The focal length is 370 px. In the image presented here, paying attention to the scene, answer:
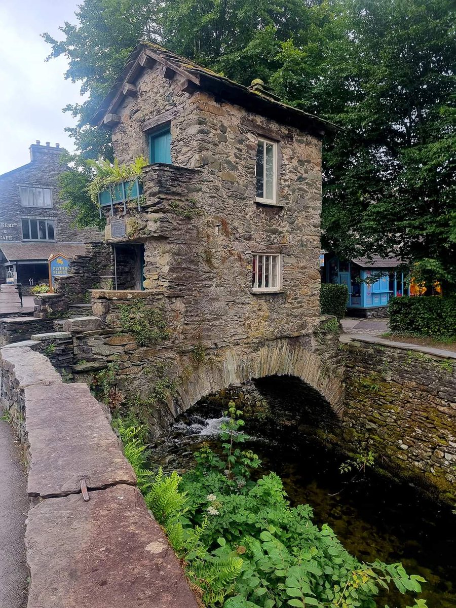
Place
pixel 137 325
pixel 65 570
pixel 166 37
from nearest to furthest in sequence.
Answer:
pixel 65 570
pixel 137 325
pixel 166 37

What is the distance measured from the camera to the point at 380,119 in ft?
40.5

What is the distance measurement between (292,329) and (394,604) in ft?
19.7

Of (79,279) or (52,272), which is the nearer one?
(79,279)

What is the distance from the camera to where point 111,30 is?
14344mm

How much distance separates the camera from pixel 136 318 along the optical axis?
6871 mm

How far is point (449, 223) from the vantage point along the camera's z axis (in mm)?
10367

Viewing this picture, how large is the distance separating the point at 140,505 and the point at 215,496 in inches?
143

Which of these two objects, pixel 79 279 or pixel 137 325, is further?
pixel 79 279

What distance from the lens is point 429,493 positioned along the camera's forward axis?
372 inches

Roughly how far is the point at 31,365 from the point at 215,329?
405cm

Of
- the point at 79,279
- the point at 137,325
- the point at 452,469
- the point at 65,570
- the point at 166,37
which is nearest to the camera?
the point at 65,570

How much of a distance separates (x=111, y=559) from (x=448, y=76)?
14.3 meters

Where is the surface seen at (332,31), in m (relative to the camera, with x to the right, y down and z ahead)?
(4.07, -10.67, 14.58)

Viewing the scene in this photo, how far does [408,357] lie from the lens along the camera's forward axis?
10602 millimetres

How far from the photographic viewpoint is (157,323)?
23.5 ft

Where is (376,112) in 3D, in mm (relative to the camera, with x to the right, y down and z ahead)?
(4905, -6347, 12336)

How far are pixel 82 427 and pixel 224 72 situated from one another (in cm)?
1520

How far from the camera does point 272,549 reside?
3.70 meters

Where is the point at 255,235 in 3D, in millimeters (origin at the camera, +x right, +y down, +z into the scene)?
(664, -1668, 9125)

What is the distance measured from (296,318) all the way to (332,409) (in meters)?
3.41

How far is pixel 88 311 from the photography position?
36.3ft

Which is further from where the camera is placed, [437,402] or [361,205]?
[361,205]
